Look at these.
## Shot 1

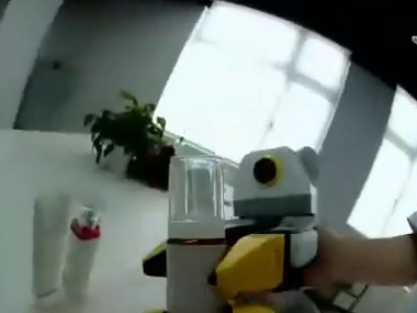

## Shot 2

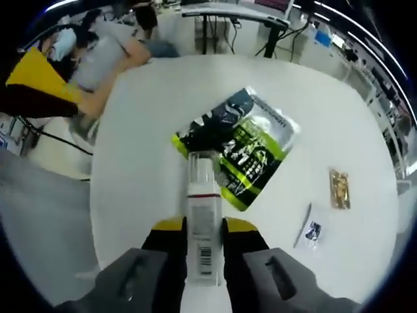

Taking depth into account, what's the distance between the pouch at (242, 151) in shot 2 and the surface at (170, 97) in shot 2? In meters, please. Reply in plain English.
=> Roughly 0.14 m in a straight line.
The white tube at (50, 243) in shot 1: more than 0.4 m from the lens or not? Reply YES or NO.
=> NO
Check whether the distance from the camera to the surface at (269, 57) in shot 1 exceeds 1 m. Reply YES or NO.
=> YES
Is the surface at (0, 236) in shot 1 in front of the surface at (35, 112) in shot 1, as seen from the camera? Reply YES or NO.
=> YES
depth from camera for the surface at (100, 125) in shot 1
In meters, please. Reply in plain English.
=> Looks like 0.95 m.
